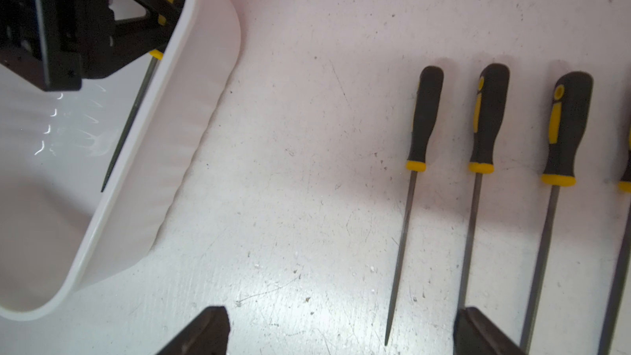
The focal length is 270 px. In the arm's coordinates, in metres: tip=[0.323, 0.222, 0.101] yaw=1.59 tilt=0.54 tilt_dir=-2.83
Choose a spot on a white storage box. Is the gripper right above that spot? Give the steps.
White storage box: pixel (62, 234)
Spot straight below the gripper: (371, 257)
Gap right in the image ≈ -0.261 m
Gap up in the image ≈ 0.005 m
Image right, in the arm's axes = (cos(yaw), sin(yaw)) = (cos(1.59), sin(1.59)) = (-0.019, 1.000)
Image up, in the arm's axes = (-sin(yaw), cos(yaw)) = (-1.000, -0.019)
Move = gap right × image right + gap up × image up = -0.261 × (-0.019, 1.000) + 0.005 × (-1.000, -0.019) = (0.000, -0.261) m
Goal = tip + move = (0.323, 0.222) + (0.000, -0.261) = (0.323, -0.039) m
Length of the move = √(0.000² + (-0.261)²) = 0.261 m
Lined up (within 0.02 m)? 0.261 ≥ 0.02, so no
